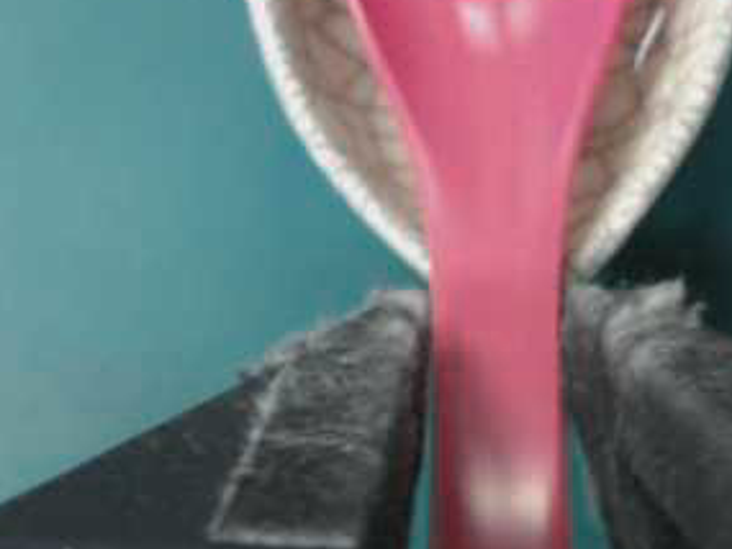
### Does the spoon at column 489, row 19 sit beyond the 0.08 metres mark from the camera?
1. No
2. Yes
2

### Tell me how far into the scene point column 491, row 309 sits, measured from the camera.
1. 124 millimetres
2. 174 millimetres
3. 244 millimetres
2

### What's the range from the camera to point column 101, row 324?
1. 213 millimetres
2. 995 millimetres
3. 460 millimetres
1

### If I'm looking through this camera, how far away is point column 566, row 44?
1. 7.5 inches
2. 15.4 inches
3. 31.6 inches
1

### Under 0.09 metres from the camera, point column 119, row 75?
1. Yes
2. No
2

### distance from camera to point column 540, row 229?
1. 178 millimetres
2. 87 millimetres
1

